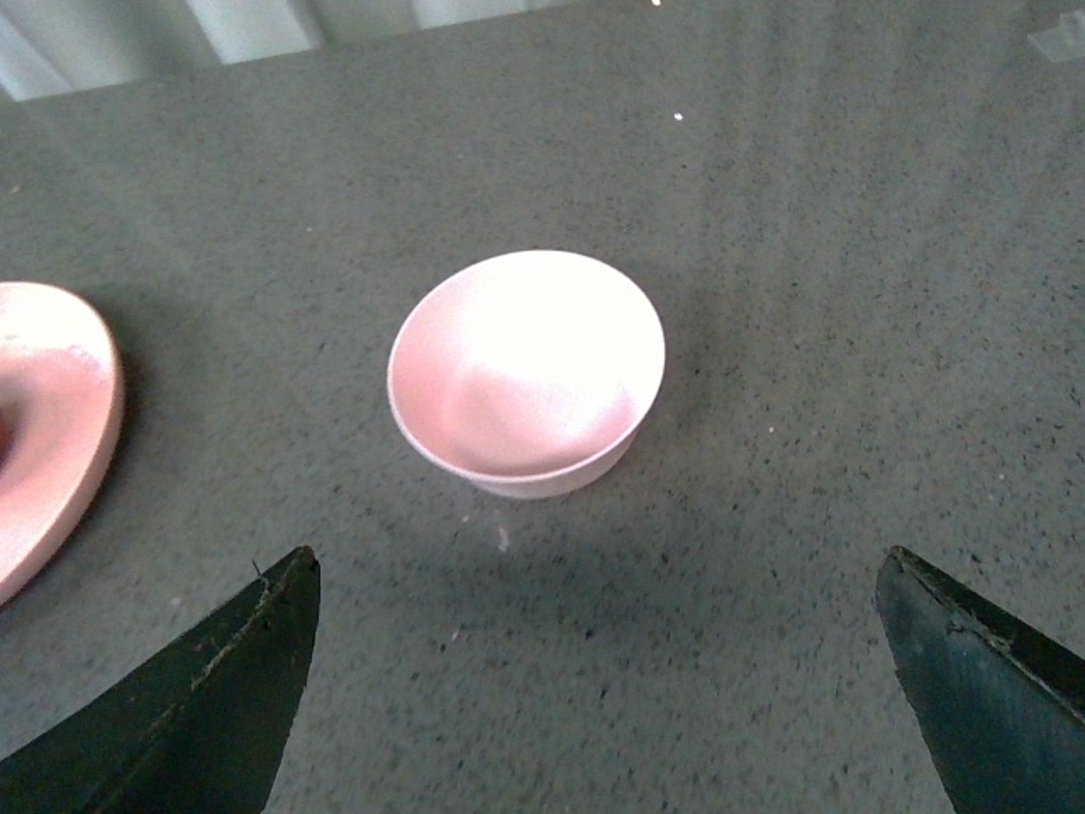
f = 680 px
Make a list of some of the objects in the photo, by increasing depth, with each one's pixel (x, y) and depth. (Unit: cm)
- pink bowl: [519, 375]; 33.7 cm
- pink plate: [61, 394]; 36.9 cm

